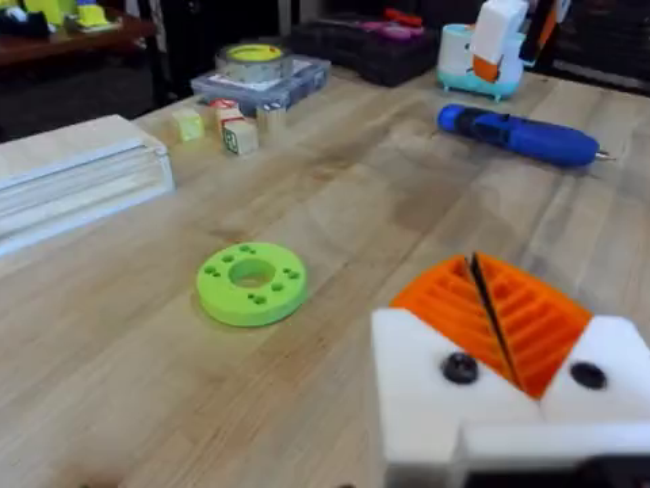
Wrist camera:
> Distance of the spot at (16, 128) relative to the spot at (26, 255)?
A. 161.1cm
B. 264.5cm
B. 264.5cm
> Distance of the spot at (317, 57) relative to the spot at (305, 197)?
A. 86.9cm
B. 174.6cm
C. 350.8cm
D. 43.3cm
D. 43.3cm
> Let me know whether the spot at (171, 233) is farther from the camera than 90cm.
A. No
B. Yes
A. No
> Please determine how far apart the spot at (69, 416) and the spot at (4, 290) are.
A. 26.7cm
B. 45.7cm
C. 15.6cm
D. 9.1cm
C. 15.6cm
> The spot at (317, 57) or the spot at (16, 128), farther from camera?
A. the spot at (16, 128)
B. the spot at (317, 57)
A. the spot at (16, 128)
> What depth would a depth sensor at the camera report for the spot at (26, 255)?
A. 75.4cm
B. 45.7cm
B. 45.7cm
